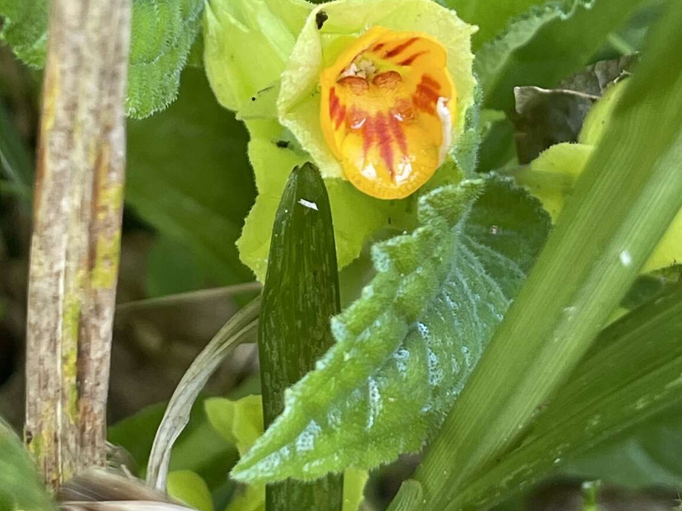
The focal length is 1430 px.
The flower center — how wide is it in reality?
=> 1.5 centimeters
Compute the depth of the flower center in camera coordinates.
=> 16.7 centimeters
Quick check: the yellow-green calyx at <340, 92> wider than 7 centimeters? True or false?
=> False
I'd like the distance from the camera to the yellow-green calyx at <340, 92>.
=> 16.5 centimeters
